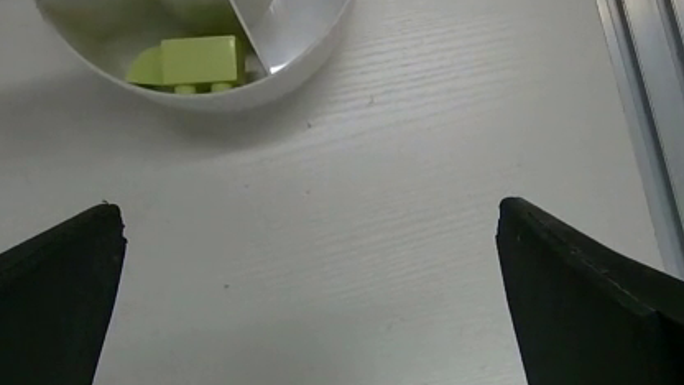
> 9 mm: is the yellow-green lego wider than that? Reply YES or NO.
YES
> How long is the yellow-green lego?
49 mm
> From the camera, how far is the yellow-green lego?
274 mm
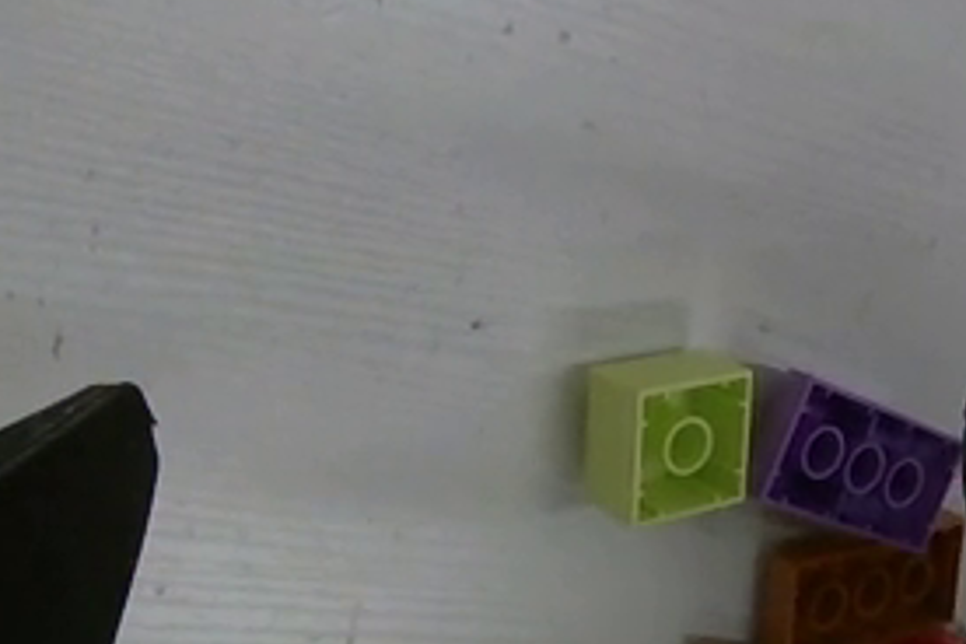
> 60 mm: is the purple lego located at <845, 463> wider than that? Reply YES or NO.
NO
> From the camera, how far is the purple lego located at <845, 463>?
331 mm
